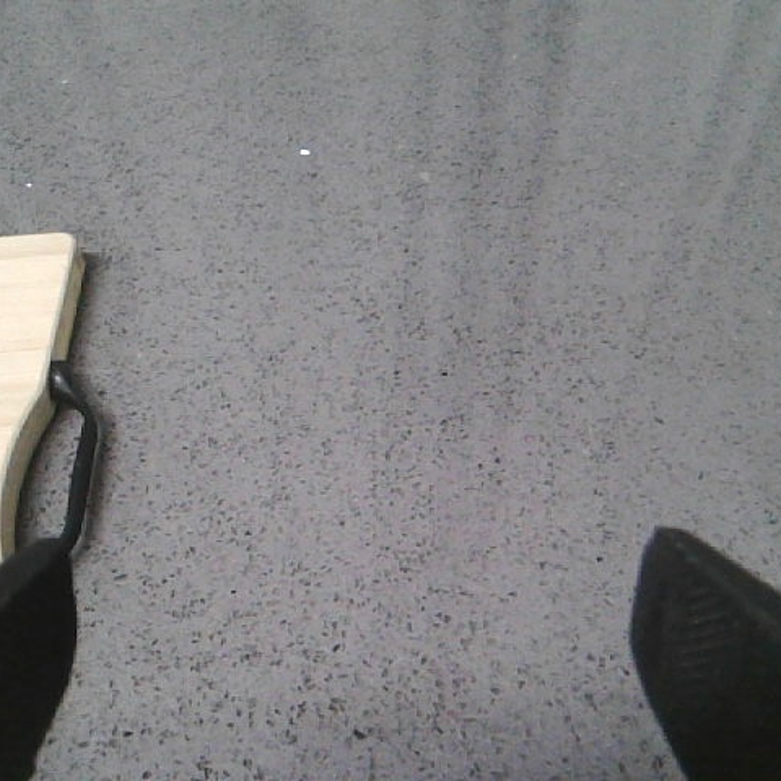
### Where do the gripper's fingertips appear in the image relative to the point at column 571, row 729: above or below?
above

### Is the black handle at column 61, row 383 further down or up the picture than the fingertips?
up

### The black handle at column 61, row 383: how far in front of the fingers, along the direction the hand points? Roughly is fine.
0.21 m

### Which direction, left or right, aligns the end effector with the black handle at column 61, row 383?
left

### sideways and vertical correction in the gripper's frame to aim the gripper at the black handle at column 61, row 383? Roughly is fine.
0.12 m left / 0.05 m down

